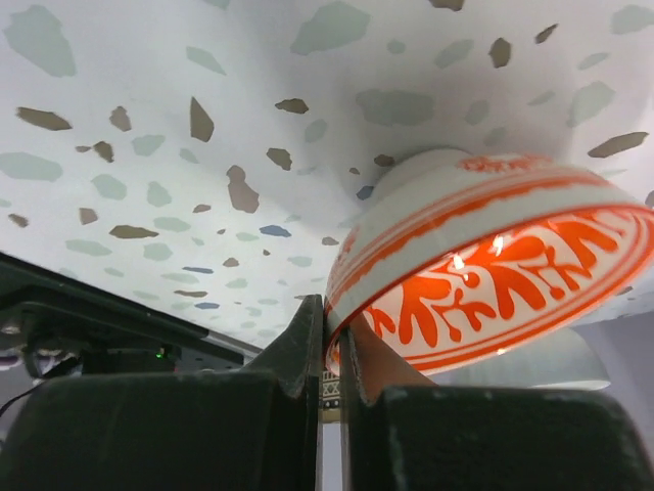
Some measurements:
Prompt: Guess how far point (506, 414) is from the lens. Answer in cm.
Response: about 3.2 centimetres

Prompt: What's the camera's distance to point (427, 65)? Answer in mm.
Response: about 119 millimetres

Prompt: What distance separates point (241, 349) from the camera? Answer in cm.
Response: about 35.7 centimetres

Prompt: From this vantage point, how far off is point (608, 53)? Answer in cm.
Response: about 12.1 centimetres

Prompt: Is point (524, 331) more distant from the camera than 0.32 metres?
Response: no

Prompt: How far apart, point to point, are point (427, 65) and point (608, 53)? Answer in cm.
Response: about 5.6 centimetres

